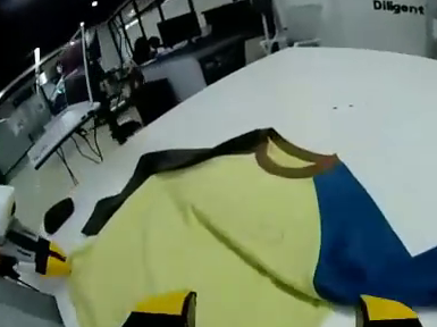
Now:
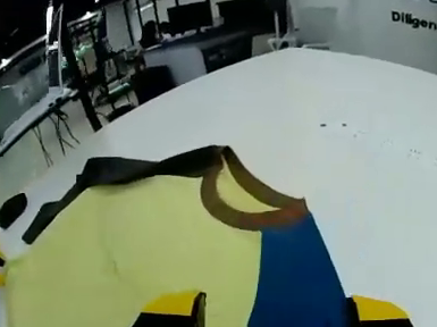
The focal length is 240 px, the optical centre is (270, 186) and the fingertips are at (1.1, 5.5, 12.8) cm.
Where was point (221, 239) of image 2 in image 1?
[283, 188]
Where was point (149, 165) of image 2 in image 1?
[204, 151]
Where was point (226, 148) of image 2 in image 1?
[270, 129]
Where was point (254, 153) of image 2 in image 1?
[290, 133]
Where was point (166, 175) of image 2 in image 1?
[222, 155]
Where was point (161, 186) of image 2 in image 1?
[222, 163]
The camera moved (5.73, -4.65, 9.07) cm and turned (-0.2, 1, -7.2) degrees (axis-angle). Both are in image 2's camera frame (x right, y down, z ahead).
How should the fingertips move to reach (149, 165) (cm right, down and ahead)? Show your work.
Same point in image 1: (204, 151)
Lens distortion: too large to triangulate
Depth by eye ≈ 29.8 cm
Right of the camera ≈ -16.6 cm
Down from the camera ≈ -3.0 cm
From the fingertips = (right, down, depth) − fingertips = (-16.6, -3.0, 29.8) − (1.1, 5.5, 12.8) = (-17.7, -8.5, 17.0) cm
Between the fingers? no
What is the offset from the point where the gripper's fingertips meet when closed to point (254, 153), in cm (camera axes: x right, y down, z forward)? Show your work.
Same point in image 1: (290, 133)
Lens distortion: small
With the camera's turn undone = (290, 133) rotated by (0.2, -1, 7.2) degrees = (292, 135)
Parallax in x = 292 − 254 = 38 px
Pixels from centre = 292 − 270 = 22 px
Depth = (focal length × move right − pixels from centre × move ahead) / parallax = (240 × 5.73 − 22 × 9.07) / 38 = (1375.2 − 199.54) / 38 = 1175.66 / 38 = 30.9 cm
Right of the camera = (x − centre x) × depth / focal length = (254 − 270) × 30.9 / 240 = -2.1 cm
Down from the camera = (y − centre y) × depth / focal length = (153 − 186) × 30.9 / 240 = -4.2 cm
From the fingertips = (right, down, depth) − fingertips = (-2.1, -4.2, 30.9) − (1.1, 5.5, 12.8) = (-3.2, -9.7, 18.1) cm
Between the fingers? no
